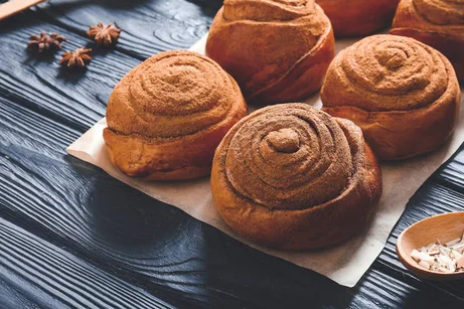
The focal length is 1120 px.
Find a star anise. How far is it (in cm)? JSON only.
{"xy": [45, 41], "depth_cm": 78.1}
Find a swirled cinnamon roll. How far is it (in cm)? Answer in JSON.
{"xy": [295, 178], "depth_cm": 62.5}
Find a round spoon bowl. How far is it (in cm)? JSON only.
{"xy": [452, 228], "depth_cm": 64.1}
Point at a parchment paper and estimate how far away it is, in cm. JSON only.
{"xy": [394, 178], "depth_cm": 68.4}
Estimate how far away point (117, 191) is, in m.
0.677
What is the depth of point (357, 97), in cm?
68.0
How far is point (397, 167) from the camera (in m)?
0.691
